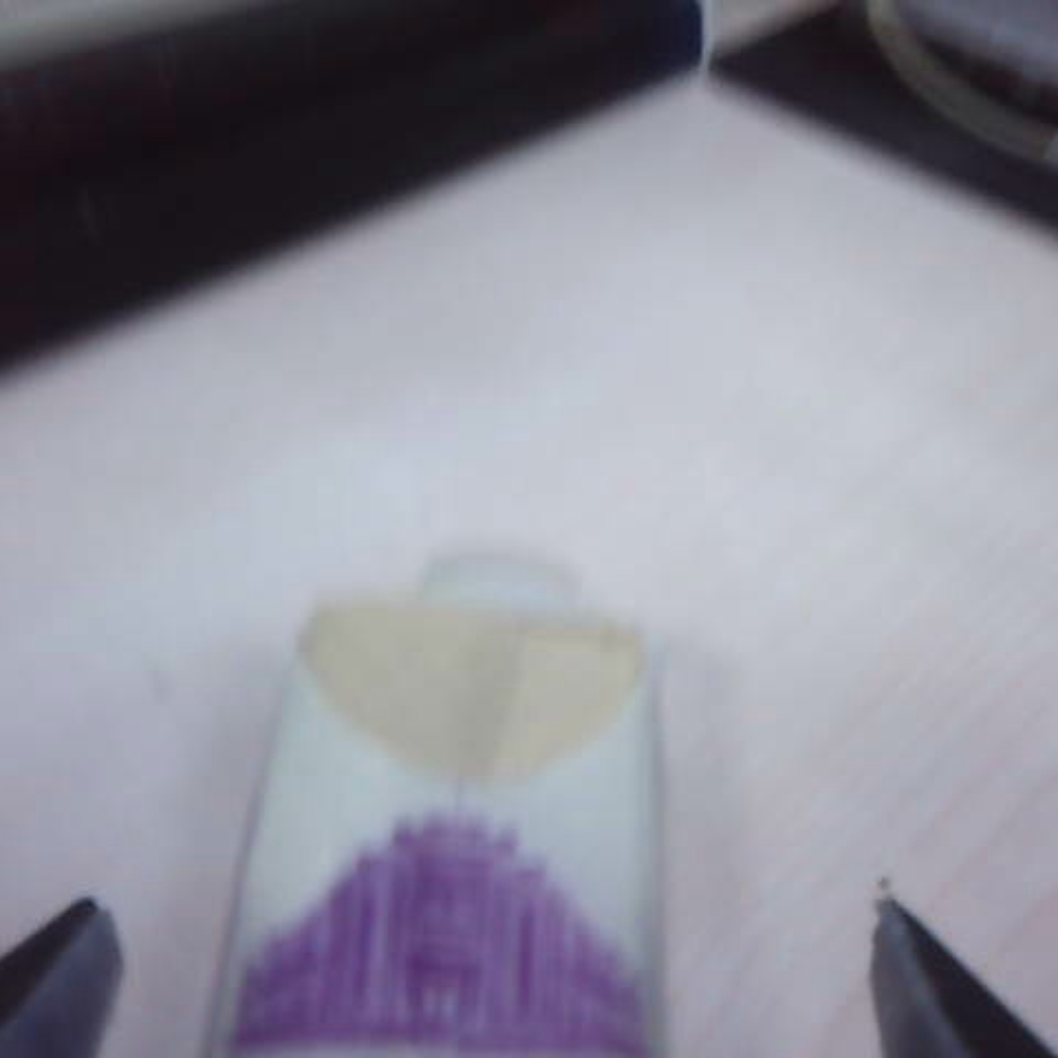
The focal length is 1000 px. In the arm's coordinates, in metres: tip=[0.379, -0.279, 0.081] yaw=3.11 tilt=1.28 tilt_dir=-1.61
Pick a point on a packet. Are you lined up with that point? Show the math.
Packet: pixel (450, 882)
Spot straight below the gripper: (488, 1000)
Gap right in the image ≈ -0.005 m
Gap up in the image ≈ 0.013 m
Image right, in the arm's axes = (cos(yaw), sin(yaw)) = (cos(3.11), sin(3.11)) = (-1.000, 0.032)
Image up, in the arm's axes = (-sin(yaw), cos(yaw)) = (-0.032, -1.000)
Move = gap right * image right + gap up * image up = -0.005 * (-1.000, 0.032) + 0.013 * (-0.032, -1.000) = (0.005, -0.013) m
New position = tip + move = (0.379, -0.279) + (0.005, -0.013) = (0.384, -0.292) m
Distance to move = sqrt(0.005^2 + (-0.013)^2) = 0.014 m
Lined up (within 0.02 m)? 0.014 < 0.02, so yes
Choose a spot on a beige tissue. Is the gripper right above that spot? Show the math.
Beige tissue: pixel (468, 688)
Spot straight below the gripper: (488, 1000)
Gap right in the image ≈ -0.006 m
Gap up in the image ≈ 0.039 m
Image right, in the arm's axes = (cos(yaw), sin(yaw)) = (cos(3.11), sin(3.11)) = (-1.000, 0.032)
Image up, in the arm's axes = (-sin(yaw), cos(yaw)) = (-0.032, -1.000)
Move = gap right * image right + gap up * image up = -0.006 * (-1.000, 0.032) + 0.039 * (-0.032, -1.000) = (0.005, -0.039) m
New position = tip + move = (0.379, -0.279) + (0.005, -0.039) = (0.384, -0.318) m
Distance to move = sqrt(0.005^2 + (-0.039)^2) = 0.039 m
Lined up (within 0.02 m)? 0.039 >= 0.02, so no
